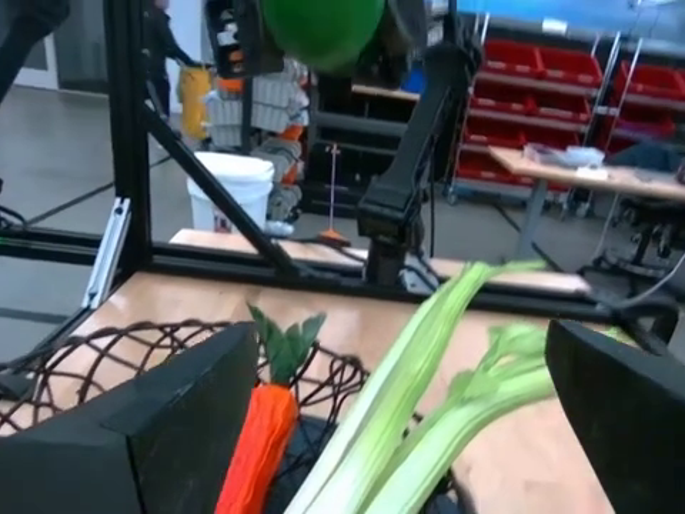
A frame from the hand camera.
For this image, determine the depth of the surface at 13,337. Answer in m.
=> around 1.748 metres
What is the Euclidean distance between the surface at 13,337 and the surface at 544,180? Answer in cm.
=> around 262.2 centimetres
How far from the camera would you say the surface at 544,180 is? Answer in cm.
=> around 257.6 centimetres
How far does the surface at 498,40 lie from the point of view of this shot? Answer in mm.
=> around 3658 millimetres
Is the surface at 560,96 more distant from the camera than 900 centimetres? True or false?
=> false
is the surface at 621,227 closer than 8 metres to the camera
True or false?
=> true
